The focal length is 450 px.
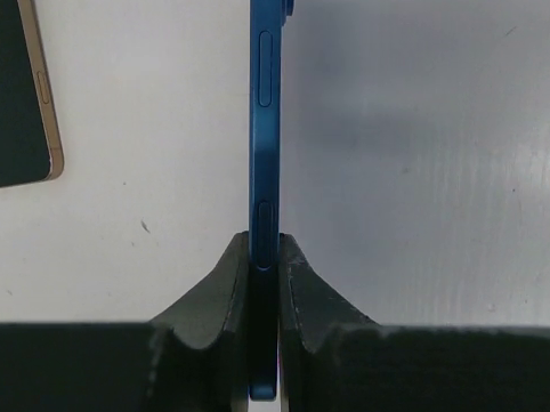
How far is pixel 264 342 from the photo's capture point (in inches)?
4.49

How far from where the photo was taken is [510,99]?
0.149 meters

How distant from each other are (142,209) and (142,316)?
0.060 meters

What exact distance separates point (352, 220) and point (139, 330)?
6.00 inches

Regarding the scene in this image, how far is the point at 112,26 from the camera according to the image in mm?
222

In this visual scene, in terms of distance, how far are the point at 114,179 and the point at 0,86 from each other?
3.78 inches

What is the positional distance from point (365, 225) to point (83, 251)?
0.167 meters

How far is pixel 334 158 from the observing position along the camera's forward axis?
0.180 meters

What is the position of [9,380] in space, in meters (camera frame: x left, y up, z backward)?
(0.019, -0.013, -0.032)

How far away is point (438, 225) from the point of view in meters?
0.166

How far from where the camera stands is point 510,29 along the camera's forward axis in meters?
0.146

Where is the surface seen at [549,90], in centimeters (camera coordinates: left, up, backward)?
(-8.9, 3.7, -14.4)

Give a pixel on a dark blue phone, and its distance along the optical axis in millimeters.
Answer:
(266, 82), 108 millimeters

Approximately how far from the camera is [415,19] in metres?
0.159

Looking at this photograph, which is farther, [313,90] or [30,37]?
[30,37]

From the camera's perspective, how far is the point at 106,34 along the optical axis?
22.5 centimetres

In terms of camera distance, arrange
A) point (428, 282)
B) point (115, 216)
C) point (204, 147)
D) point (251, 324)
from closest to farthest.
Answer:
1. point (251, 324)
2. point (428, 282)
3. point (204, 147)
4. point (115, 216)

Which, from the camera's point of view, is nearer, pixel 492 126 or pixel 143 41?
pixel 492 126
